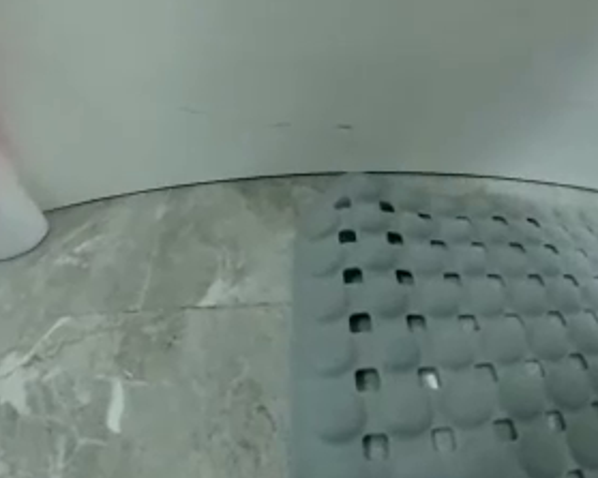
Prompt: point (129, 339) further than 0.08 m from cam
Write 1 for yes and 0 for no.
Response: 1

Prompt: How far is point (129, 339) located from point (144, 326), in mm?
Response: Just about 10 mm.

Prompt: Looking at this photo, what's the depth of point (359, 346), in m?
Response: Roughly 0.121 m.

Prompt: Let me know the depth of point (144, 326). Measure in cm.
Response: 15.6 cm.

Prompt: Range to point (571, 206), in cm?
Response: Estimated at 17.7 cm.

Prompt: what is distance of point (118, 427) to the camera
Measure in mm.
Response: Somewhere near 114 mm.

